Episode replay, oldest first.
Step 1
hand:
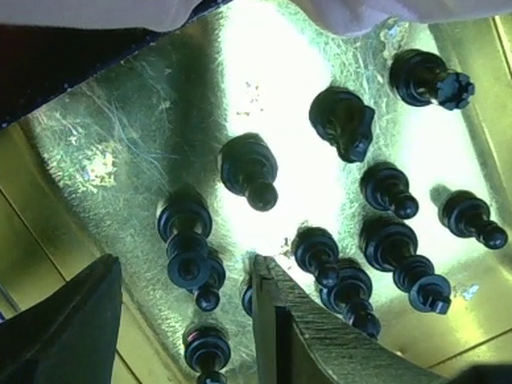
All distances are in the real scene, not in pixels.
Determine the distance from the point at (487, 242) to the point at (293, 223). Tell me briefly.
About 6.4 centimetres, straight-line.

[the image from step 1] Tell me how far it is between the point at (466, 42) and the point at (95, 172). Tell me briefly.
Straight line: 13.0 centimetres.

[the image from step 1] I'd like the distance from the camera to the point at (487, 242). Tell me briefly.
Maybe 19.3 centimetres.

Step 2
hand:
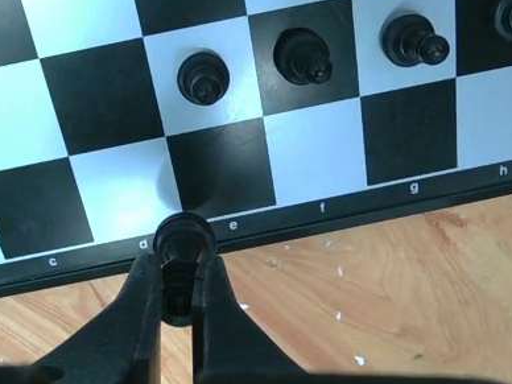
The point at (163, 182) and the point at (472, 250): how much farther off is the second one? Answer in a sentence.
The gap is 5.0 centimetres.

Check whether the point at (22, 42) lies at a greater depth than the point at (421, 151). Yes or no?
No.

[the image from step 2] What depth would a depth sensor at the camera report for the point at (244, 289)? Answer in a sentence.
I'd estimate 22.6 centimetres.

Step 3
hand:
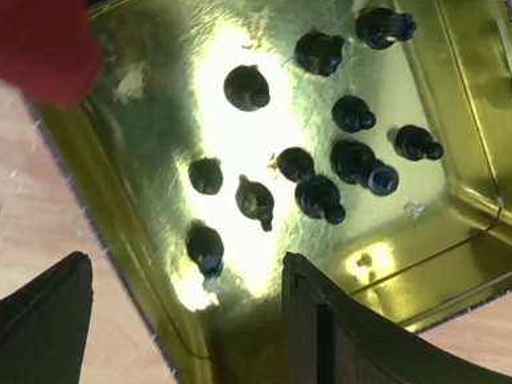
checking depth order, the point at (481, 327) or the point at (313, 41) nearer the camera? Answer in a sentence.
The point at (313, 41) is closer.

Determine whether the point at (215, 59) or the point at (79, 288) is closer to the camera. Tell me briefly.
The point at (79, 288), by the look of it.

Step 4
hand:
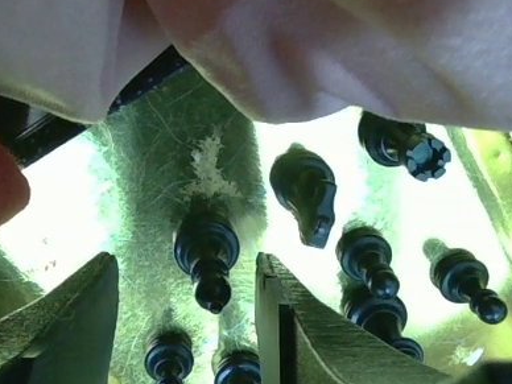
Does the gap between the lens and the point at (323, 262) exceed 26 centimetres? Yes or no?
No.

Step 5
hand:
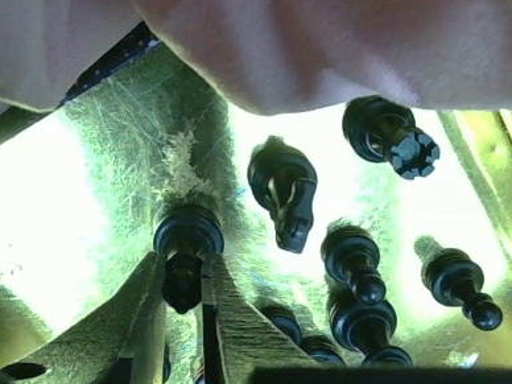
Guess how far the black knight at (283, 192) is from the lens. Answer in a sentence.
The depth is 14.5 centimetres.

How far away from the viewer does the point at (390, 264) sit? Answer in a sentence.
Its depth is about 17.4 centimetres.

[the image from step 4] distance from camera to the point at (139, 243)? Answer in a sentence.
It's about 17.1 centimetres away.

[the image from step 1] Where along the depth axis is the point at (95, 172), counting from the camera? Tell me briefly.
18.7 centimetres.

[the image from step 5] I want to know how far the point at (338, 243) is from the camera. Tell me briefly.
Approximately 16.5 centimetres.

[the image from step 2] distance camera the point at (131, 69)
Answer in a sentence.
Its depth is about 16.9 centimetres.

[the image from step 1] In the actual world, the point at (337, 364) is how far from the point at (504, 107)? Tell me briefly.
Around 15.3 centimetres.

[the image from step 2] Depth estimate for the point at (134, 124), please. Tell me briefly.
Roughly 17.6 centimetres.

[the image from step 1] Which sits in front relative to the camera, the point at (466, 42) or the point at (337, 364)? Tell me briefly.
Looks like the point at (337, 364).

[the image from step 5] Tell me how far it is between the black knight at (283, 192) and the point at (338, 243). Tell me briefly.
About 3.0 centimetres.

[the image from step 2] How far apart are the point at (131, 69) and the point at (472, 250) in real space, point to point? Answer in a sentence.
They're about 15.3 centimetres apart.

